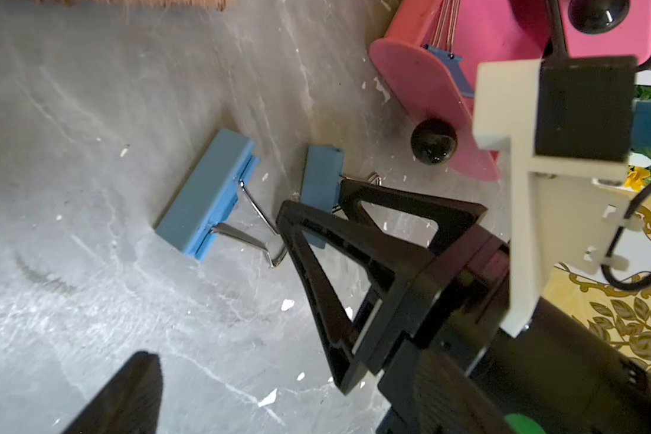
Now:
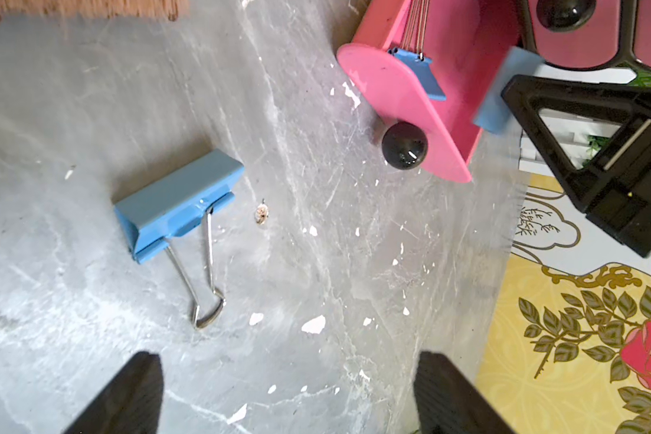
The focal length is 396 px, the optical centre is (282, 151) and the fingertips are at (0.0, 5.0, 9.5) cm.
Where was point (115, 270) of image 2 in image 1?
[161, 246]
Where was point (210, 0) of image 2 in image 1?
out of view
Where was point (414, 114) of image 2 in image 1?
[444, 110]
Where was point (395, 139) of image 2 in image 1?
[423, 135]
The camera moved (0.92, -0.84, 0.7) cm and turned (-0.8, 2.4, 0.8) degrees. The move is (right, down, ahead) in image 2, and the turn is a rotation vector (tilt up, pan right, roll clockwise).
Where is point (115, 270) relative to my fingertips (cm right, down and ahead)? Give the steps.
Match in image 1: (161, 246)
Lens distortion: small
Without the rotation = (161, 246) rotated by (0.8, -2.4, -0.8) degrees = (144, 243)
Parallax in x = 144 - 115 = 29 px
Pixels from centre = 144 - 282 = -138 px
Depth = (focal length · move right - pixels from centre · move ahead) / parallax = (396 · 0.92 - (-138) · 0.7) / 29 = (364.32 - (-96.6)) / 29 = 460.92 / 29 = 15.9 cm
Right of the camera ≈ -6.7 cm
Down from the camera ≈ 4.5 cm
Offset = (right, down, depth) - fingertips = (-6.7, 4.5, 15.9) - (0.0, 5.0, 9.5) = (-6.7, -0.5, 6.4) cm
If I closed now, would that point be between the fingertips? no
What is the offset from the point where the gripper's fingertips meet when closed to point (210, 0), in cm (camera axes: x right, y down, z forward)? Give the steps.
Match in image 1: out of view, so can't triangulate
Depth ≈ 16.9 cm
Right of the camera ≈ -3.0 cm
Down from the camera ≈ -6.0 cm
Offset = (right, down, depth) - fingertips = (-3.0, -6.0, 16.9) - (0.0, 5.0, 9.5) = (-3.0, -11.0, 7.4) cm
If I closed now, would that point be between the fingertips? no
